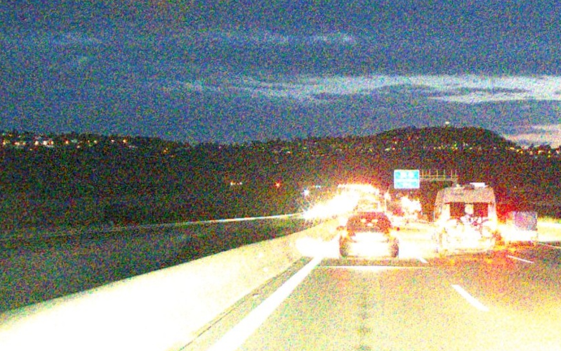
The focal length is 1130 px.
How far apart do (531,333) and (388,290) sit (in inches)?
318

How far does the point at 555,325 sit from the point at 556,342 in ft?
7.04

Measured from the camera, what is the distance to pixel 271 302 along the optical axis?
63.8 ft

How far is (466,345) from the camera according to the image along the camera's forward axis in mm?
13085

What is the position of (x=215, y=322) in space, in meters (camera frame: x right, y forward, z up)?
(-0.89, 15.83, -1.94)

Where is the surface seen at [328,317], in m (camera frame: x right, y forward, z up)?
(0.70, 16.65, -1.99)

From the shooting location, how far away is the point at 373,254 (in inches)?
1252

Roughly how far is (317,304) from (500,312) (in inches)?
124

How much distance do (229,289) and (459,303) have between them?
155 inches

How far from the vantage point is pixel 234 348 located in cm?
1290

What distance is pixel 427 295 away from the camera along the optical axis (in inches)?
837

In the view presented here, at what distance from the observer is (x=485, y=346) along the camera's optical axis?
13049mm

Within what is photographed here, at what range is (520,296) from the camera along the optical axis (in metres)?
21.1

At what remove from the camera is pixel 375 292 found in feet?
71.6

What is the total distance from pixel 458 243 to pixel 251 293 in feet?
59.2

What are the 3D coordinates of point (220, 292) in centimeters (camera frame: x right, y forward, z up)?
(-94, 1792, -176)

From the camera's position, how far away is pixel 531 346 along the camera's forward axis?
43.0 feet
